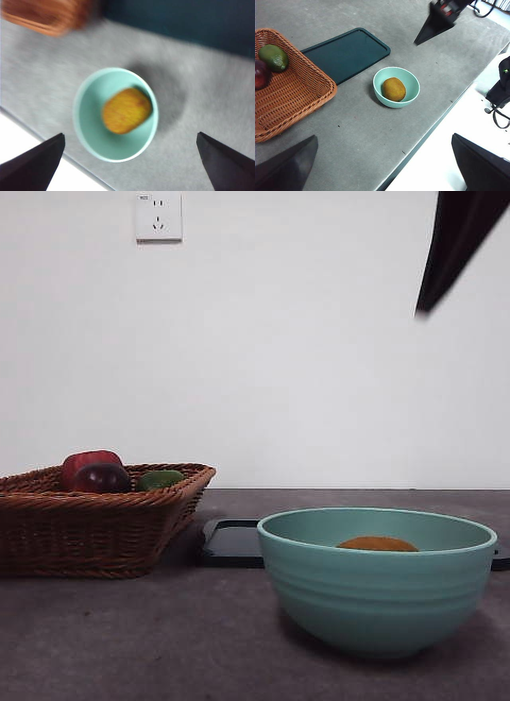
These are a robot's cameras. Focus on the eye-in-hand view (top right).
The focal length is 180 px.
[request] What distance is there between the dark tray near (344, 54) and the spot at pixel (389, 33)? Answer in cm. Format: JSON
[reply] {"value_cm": 21.0}
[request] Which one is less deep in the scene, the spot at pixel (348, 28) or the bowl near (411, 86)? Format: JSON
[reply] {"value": "bowl near (411, 86)"}
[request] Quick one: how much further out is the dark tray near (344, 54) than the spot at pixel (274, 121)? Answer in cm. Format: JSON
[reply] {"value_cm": 17.5}
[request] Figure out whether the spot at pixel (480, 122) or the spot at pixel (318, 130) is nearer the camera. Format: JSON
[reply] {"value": "spot at pixel (318, 130)"}
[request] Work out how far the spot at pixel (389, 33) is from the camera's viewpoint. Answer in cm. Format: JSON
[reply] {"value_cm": 67.6}
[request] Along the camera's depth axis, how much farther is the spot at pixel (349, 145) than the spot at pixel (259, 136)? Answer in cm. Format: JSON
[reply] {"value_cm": 7.8}
